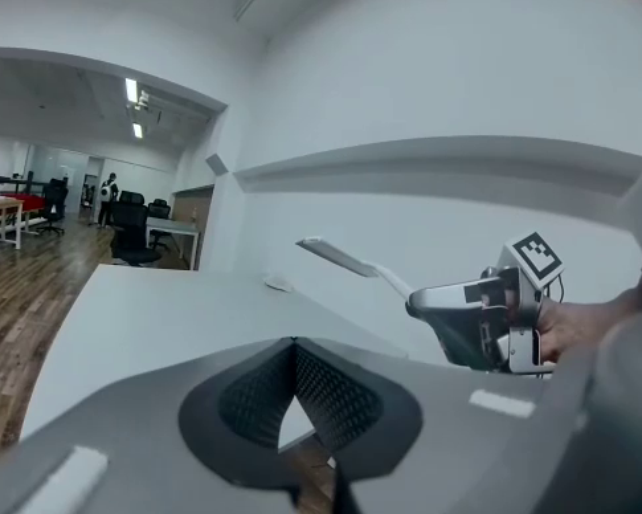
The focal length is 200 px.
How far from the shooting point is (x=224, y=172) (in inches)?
64.63

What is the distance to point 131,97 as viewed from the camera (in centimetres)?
185.5

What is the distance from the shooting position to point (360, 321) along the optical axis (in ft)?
2.853

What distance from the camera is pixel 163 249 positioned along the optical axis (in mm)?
3576

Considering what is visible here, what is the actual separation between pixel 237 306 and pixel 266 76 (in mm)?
2007

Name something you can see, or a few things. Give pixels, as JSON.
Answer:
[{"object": "blade", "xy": [339, 257]}]

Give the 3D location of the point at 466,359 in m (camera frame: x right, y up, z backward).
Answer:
(0.173, -0.122, -0.201)

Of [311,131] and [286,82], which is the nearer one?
[311,131]

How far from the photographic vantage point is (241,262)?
1.633 metres

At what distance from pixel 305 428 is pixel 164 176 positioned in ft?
20.681

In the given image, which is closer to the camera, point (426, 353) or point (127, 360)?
point (127, 360)

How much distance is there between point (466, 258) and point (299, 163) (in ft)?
3.163

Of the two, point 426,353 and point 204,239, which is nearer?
point 426,353

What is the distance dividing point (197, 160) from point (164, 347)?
3.734 metres

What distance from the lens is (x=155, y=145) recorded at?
3842mm

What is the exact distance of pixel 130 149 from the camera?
3406 mm

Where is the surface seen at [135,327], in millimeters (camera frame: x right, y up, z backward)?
(-510, -212, -411)

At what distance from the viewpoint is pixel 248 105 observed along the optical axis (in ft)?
5.041
